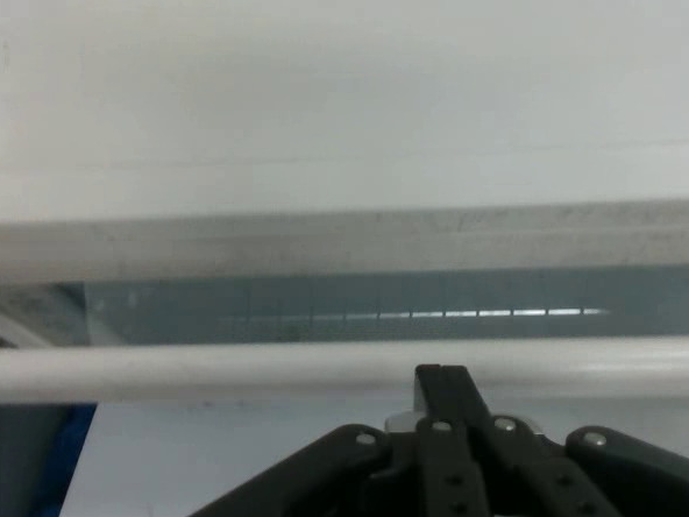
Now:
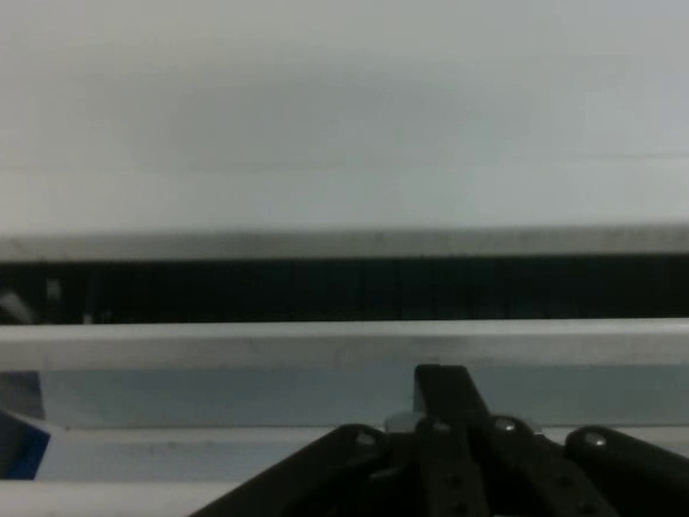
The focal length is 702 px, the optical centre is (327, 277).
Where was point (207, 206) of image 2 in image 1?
[242, 197]
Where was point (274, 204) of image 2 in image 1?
[294, 195]
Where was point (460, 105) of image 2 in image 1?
[444, 110]
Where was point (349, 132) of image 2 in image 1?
[354, 134]
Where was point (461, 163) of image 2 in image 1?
[444, 159]
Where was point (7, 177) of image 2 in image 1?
[84, 177]
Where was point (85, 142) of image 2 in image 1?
[143, 147]
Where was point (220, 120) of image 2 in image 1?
[250, 127]
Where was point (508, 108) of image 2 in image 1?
[482, 112]
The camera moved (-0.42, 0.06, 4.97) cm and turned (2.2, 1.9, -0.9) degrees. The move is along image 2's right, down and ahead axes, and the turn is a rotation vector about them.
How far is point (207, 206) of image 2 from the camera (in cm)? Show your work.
Match in image 1: (242, 197)
Lens distortion: small
With the camera's turn undone = (242, 197) rotated by (-2.2, -1.9, 0.9) degrees = (220, 222)
Disparity in y = 222 − 206 = 16 px
Pixels from centre = 222 − 277 = -55 px
Depth = (focal length × move down − pixels from centre × move ahead) / disparity = (702 × 0.06 − (-55) × 4.97) / 16 = (42.12 − (-273.35)) / 16 = 315.47 / 16 = 19.7 cm
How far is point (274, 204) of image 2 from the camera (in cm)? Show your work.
Match in image 1: (294, 195)
Lens distortion: small
With the camera's turn undone = (294, 195) rotated by (-2.2, -1.9, 0.9) degrees = (272, 221)
Disparity in y = 221 − 204 = 17 px
Pixels from centre = 221 − 277 = -56 px
Depth = (focal length × move down − pixels from centre × move ahead) / disparity = (702 × 0.06 − (-56) × 4.97) / 17 = (42.12 − (-278.32)) / 17 = 320.44 / 17 = 18.8 cm
